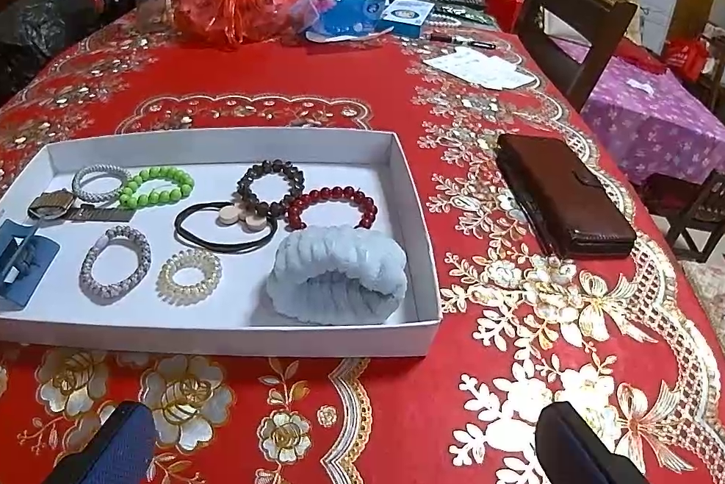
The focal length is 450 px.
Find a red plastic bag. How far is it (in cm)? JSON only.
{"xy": [230, 4], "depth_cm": 60.0}
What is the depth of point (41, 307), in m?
0.268
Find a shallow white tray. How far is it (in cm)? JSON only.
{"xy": [340, 164], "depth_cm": 39.5}
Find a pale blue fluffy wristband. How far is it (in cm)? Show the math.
Location: (332, 273)
Endpoints: (269, 275), (405, 275)
Apparent size = 405 − 269 = 136 px
Real size ≈ 7.6 cm
Depth = focal length × real size ÷ apparent size = 450 × 7.6 ÷ 136 = 25.1 cm
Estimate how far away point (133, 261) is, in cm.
30.2
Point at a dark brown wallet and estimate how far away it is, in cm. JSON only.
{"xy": [568, 207], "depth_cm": 34.5}
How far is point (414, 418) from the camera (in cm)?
23.6
